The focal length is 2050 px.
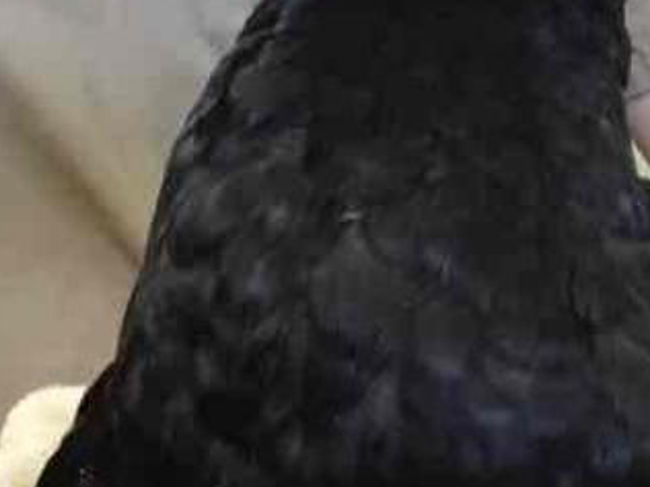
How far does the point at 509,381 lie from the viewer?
15.6 inches

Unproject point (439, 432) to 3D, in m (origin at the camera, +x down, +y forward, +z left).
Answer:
(0.04, 0.39, -0.02)

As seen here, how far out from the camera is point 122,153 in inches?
26.4

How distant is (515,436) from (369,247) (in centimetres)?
5

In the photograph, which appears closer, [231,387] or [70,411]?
[231,387]

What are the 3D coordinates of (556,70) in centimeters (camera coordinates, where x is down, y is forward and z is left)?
(-4, 43, -5)

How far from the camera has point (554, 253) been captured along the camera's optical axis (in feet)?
1.35

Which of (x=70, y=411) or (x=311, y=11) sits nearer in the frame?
(x=311, y=11)

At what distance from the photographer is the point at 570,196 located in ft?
1.38

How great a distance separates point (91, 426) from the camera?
0.46m

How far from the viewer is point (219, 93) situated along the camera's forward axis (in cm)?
44

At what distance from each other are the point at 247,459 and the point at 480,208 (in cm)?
7

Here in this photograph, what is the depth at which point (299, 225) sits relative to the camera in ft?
1.34

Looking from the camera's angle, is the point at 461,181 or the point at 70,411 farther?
the point at 70,411

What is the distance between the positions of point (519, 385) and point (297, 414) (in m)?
0.04

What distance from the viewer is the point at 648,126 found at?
0.75m

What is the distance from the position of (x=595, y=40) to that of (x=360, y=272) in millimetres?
82

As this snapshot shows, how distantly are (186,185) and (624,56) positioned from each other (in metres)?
0.10

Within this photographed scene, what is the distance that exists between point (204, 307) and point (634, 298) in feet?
0.29

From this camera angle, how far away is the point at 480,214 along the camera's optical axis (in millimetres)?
409

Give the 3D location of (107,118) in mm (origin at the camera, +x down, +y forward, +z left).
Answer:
(-41, 668, 70)
